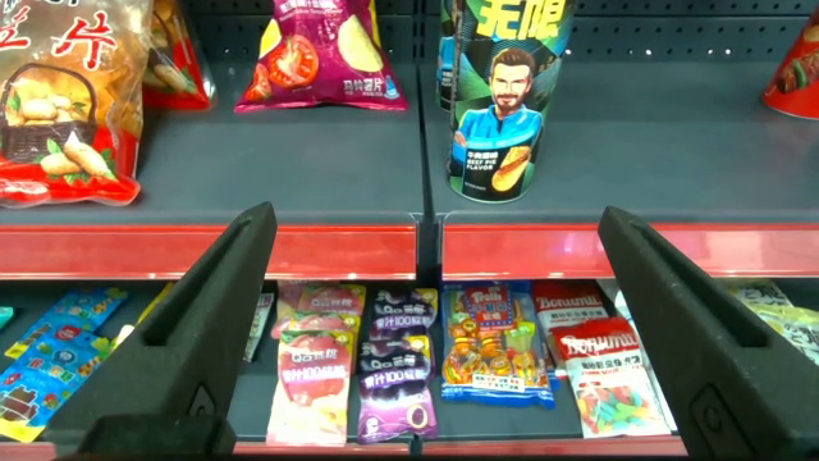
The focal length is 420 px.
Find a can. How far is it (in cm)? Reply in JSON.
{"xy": [513, 32], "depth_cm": 22.5}
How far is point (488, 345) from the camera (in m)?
0.642
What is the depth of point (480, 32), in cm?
23.2
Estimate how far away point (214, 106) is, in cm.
42.0
